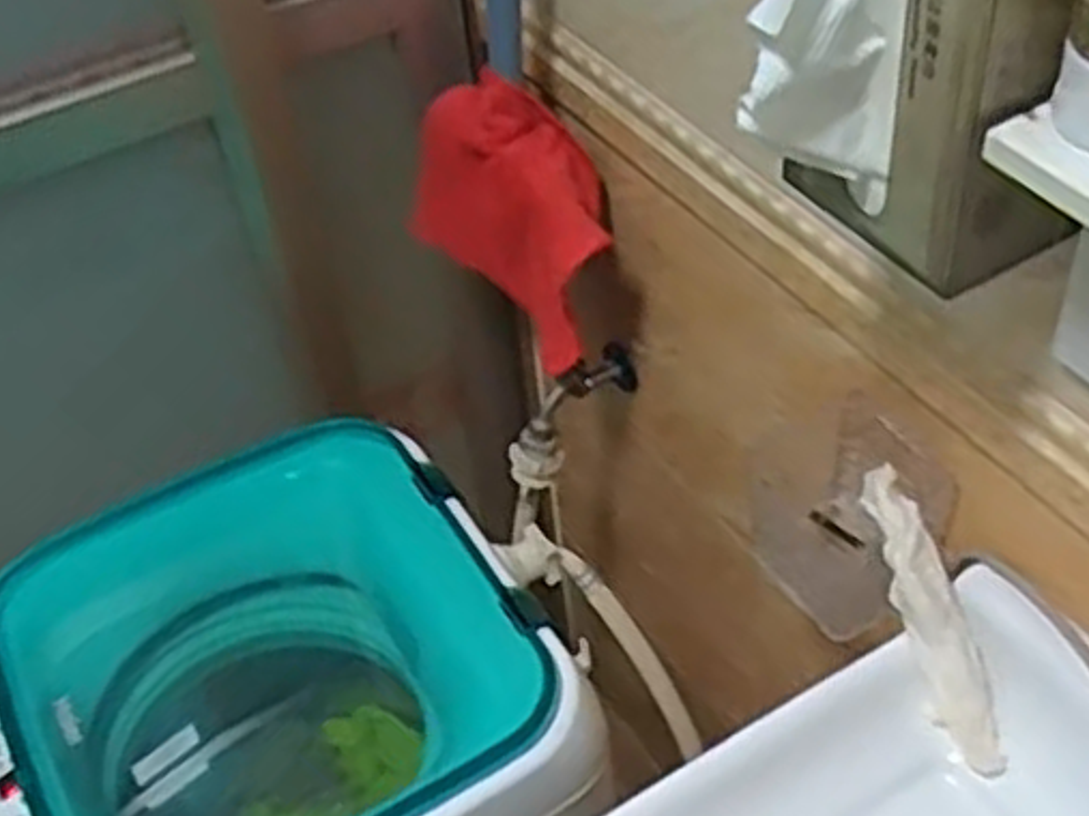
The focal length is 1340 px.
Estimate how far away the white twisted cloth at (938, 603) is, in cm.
80.9
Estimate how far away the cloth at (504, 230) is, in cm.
108.9
